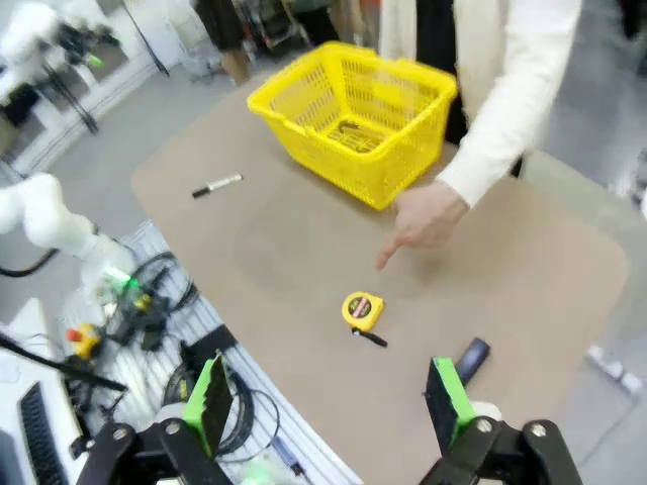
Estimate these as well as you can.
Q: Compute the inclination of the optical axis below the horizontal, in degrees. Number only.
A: 54
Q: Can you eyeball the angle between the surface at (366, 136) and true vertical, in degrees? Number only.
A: 89
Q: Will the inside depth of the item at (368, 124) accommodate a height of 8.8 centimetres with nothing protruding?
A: yes
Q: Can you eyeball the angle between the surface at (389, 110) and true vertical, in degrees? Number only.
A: 7
